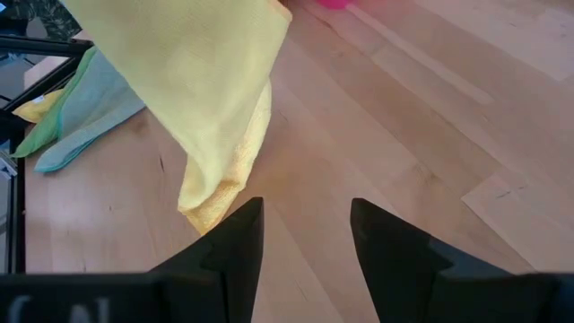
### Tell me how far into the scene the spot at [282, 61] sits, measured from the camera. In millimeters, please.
389mm

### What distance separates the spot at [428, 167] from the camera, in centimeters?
26.8cm

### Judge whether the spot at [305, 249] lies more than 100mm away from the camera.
yes

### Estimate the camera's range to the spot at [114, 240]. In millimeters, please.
355mm

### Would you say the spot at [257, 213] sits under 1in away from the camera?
no

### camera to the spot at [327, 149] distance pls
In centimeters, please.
31.1cm

